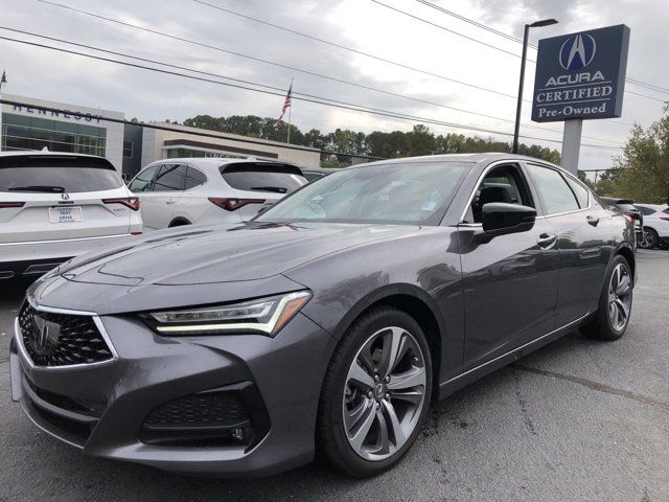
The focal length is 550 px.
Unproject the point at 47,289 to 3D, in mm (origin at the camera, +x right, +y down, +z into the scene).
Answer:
(-1266, 168, 2424)

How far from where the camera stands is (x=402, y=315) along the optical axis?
2.47m

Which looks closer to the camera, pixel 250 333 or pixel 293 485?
pixel 250 333

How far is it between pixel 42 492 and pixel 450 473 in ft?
5.82

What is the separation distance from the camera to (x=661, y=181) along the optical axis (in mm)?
30156

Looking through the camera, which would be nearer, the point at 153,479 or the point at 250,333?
the point at 250,333

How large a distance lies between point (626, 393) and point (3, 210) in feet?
17.8

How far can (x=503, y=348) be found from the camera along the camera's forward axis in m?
3.15

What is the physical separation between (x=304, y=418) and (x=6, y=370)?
2721 millimetres

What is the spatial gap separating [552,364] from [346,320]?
258 cm

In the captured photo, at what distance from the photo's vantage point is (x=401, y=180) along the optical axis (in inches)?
139

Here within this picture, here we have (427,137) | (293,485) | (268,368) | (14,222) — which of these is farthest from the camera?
(427,137)

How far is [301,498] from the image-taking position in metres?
2.28

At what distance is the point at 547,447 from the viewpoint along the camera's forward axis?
2814mm

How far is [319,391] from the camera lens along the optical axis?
2107 mm

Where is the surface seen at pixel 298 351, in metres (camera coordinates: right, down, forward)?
(-0.13, 0.37, 2.01)

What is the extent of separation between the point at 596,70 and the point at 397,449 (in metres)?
17.2

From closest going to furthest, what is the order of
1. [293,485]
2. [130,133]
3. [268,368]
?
[268,368], [293,485], [130,133]

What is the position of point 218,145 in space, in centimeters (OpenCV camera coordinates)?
(-1180, -1073, 5609)

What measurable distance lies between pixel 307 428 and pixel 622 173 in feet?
120

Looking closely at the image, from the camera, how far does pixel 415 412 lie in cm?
261

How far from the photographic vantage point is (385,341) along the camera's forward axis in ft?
7.95

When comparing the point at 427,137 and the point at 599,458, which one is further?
the point at 427,137
